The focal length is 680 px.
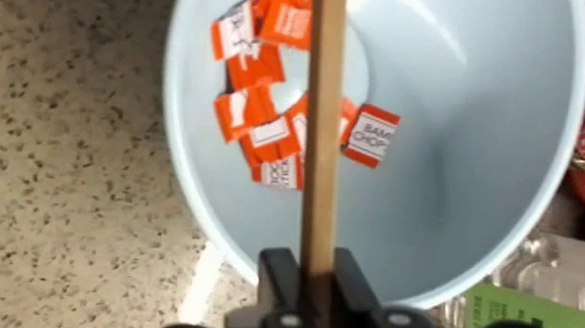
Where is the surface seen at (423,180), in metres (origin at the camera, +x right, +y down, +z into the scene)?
(0.062, 0.009, 0.344)

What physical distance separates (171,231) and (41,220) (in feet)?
0.20

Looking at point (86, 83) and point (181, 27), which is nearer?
point (181, 27)

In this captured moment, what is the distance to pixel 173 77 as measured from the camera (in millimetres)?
223

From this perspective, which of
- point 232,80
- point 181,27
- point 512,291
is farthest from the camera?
point 512,291

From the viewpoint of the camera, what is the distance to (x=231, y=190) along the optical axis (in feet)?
0.98

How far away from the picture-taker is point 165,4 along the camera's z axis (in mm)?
303

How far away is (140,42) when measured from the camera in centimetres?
30.0

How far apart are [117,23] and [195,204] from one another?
107 mm

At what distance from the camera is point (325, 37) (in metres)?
0.15

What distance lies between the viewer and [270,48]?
32.8cm

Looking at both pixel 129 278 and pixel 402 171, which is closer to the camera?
pixel 129 278

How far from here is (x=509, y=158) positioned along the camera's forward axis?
1.044 feet

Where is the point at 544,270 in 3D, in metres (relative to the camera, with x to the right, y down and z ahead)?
(0.125, 0.055, 0.359)

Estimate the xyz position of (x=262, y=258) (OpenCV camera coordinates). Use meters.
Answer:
(-0.007, 0.023, 0.164)

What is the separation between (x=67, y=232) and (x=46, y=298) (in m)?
0.03

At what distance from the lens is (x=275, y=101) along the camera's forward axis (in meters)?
0.33

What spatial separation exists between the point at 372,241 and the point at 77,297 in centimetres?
14.0

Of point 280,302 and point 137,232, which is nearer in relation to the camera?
point 280,302

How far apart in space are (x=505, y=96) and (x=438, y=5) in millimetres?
52

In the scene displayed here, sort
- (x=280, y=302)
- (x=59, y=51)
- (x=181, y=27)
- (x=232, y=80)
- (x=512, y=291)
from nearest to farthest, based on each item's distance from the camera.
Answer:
(x=280, y=302) < (x=181, y=27) < (x=59, y=51) < (x=232, y=80) < (x=512, y=291)

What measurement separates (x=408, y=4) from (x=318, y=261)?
21.4cm

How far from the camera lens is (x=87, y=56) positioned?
290mm
